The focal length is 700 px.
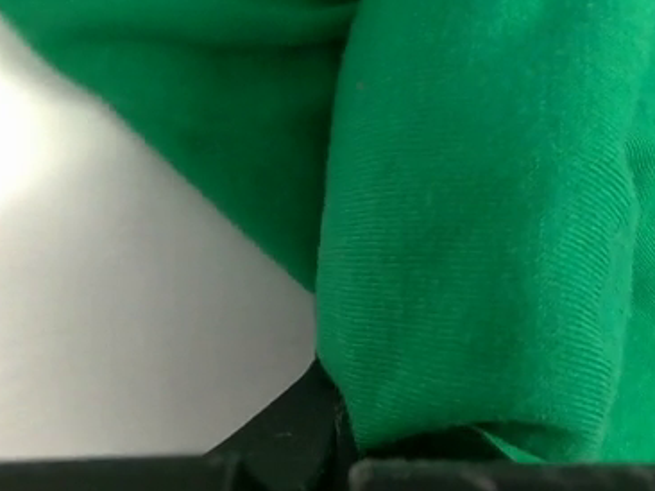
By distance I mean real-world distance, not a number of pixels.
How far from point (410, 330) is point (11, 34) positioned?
3.12 inches

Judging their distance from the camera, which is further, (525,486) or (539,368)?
(539,368)

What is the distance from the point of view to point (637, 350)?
0.144 metres

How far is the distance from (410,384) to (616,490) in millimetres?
65

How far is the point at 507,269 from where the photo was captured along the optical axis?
0.098 meters

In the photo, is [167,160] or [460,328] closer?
[460,328]

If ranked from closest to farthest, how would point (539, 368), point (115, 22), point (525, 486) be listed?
point (525, 486)
point (539, 368)
point (115, 22)

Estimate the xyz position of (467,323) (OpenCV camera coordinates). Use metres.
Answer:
(0.020, 0.011, 0.097)

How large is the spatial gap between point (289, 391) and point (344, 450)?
24 mm

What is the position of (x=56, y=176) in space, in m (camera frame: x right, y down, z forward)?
(-0.045, -0.011, 0.122)

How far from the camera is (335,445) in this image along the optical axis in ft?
0.273

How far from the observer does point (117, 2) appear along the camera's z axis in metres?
0.121

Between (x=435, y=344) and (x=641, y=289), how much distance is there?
69 mm

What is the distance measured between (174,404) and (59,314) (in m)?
0.027

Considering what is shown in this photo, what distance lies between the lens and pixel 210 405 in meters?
0.141

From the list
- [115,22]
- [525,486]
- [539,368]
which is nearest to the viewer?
[525,486]

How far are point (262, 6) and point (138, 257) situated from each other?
5.0cm

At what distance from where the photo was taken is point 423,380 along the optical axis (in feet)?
0.315

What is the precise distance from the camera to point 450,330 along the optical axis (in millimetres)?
97

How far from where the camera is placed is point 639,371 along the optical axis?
0.144 meters

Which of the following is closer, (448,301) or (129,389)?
(448,301)

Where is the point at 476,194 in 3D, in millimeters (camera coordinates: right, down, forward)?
(22, -7, 101)

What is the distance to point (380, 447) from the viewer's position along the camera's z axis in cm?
8.3
